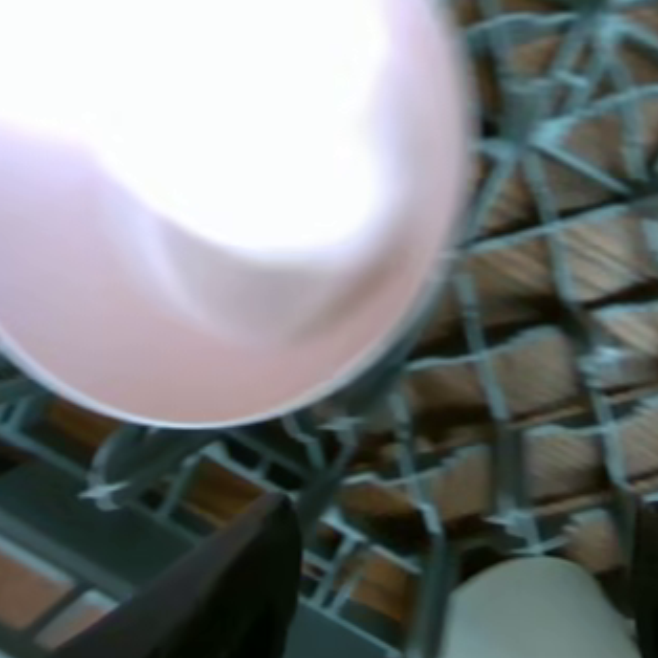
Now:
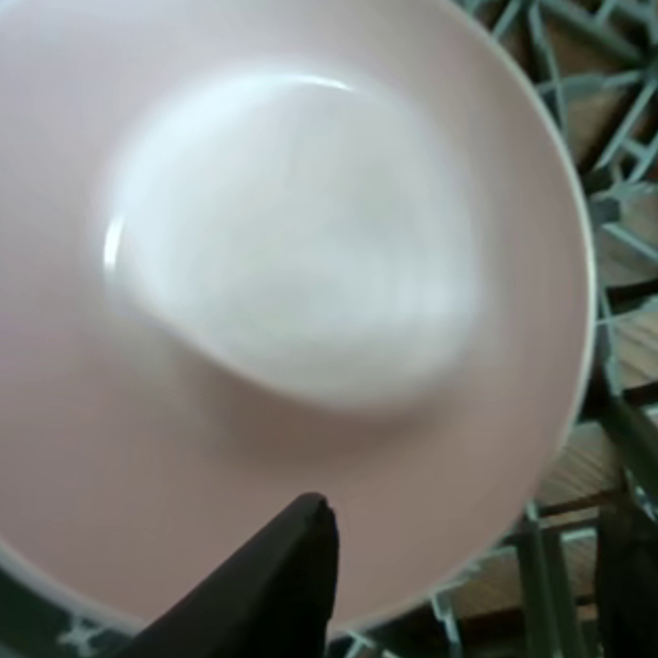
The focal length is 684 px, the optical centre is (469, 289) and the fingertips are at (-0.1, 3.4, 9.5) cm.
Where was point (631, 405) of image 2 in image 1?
[584, 312]
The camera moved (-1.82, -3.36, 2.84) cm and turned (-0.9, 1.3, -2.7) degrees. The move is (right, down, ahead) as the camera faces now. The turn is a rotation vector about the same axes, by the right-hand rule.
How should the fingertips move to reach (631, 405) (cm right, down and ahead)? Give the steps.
In image 1: (584, 312)
Lens distortion: small
Corrected for the turn = (584, 312) rotated by (0.9, -1.3, 2.7) degrees = (567, 306)
Parallax in y = 306 - 405 = -99 px
Pixels from centre = 306 - 289 = 17 px
Depth = (focal length × move down - pixels from centre × move ahead) / parallax = (684 × (-3.36) - 17 × 2.84) / (-99) = (-2298.24 - 48.28) / (-99) = -2346.52 / (-99) = 23.7 cm
Right of the camera = (x - centre x) × depth / focal length = (631 - 469) × 23.7 / 684 = 5.6 cm
Down from the camera = (y - centre y) × depth / focal length = (405 - 289) × 23.7 / 684 = 4.0 cm
From the fingertips = (right, down, depth) - fingertips = (5.6, 4.0, 23.7) - (-0.1, 3.4, 9.5) = (5.7, 0.6, 14.2) cm
If I closed now, would that point be between the fingertips? no
